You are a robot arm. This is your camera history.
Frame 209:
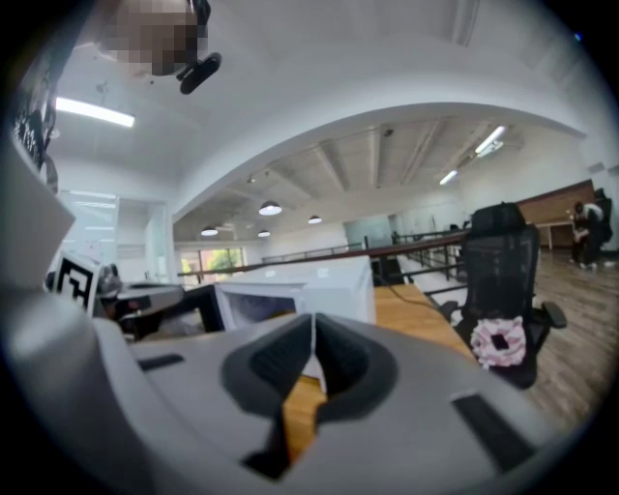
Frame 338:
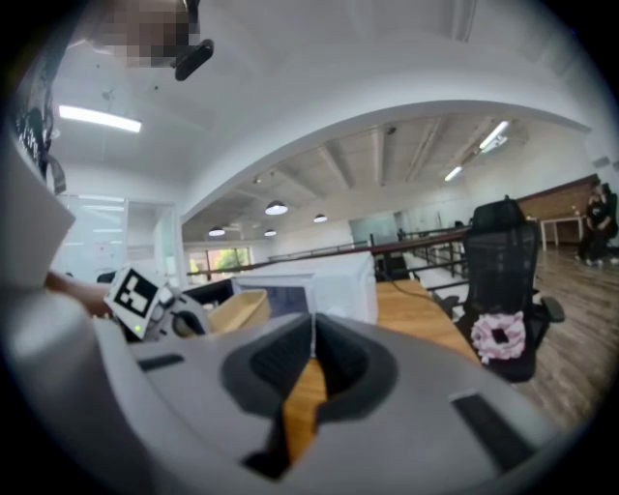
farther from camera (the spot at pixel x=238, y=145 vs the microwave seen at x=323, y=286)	The spot at pixel x=238, y=145.
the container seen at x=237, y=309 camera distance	30.2 cm.
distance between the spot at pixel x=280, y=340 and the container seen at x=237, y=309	29.7 cm.
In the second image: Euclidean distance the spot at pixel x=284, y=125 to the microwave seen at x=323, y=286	175.1 cm.
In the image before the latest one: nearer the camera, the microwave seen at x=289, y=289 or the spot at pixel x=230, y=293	The microwave seen at x=289, y=289.
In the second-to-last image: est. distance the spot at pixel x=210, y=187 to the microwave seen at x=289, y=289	218.1 cm.
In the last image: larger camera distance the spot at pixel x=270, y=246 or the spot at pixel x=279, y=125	The spot at pixel x=270, y=246.
